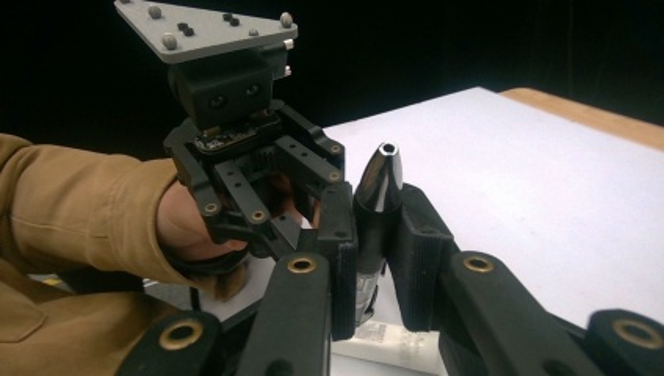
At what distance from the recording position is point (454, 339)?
71mm

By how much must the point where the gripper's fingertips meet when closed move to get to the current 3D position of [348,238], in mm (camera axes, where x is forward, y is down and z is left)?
(-41, 4, 6)

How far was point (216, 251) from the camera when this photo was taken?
250mm

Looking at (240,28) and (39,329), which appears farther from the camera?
(39,329)

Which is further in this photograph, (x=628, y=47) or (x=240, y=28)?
(x=628, y=47)

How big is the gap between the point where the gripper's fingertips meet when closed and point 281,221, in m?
0.05

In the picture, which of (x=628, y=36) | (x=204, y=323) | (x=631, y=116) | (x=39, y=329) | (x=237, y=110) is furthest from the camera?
(x=631, y=116)

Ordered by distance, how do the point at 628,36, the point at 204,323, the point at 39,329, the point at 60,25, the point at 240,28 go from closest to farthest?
the point at 204,323 < the point at 240,28 < the point at 39,329 < the point at 60,25 < the point at 628,36

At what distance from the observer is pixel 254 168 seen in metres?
0.19

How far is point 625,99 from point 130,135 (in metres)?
1.64

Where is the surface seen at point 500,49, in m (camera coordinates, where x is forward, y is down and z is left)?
(1.290, -0.528, -0.639)

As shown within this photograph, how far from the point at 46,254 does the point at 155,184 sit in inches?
5.45

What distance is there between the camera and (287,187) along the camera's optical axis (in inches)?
8.73

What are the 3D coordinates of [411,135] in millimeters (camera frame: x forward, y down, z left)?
(494, -76, -114)

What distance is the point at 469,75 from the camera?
1300 mm

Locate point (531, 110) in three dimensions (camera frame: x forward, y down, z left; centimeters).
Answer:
(50.9, -11.6, -29.9)

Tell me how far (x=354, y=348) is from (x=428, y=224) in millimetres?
168

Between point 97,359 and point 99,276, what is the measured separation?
139 millimetres

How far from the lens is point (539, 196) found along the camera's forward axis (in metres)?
0.34

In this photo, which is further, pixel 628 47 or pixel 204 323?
pixel 628 47

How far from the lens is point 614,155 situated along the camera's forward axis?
1.257 feet

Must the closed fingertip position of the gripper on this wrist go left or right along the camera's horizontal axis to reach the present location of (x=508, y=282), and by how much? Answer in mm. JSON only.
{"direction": "right", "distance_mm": 23}

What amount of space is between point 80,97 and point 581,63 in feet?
5.22

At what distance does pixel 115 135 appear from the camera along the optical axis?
0.88 metres

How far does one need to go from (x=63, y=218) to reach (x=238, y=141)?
18.8 cm

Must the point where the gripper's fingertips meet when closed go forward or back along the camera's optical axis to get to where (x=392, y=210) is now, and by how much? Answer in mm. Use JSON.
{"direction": "back", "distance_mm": 28}

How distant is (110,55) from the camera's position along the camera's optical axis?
0.80m
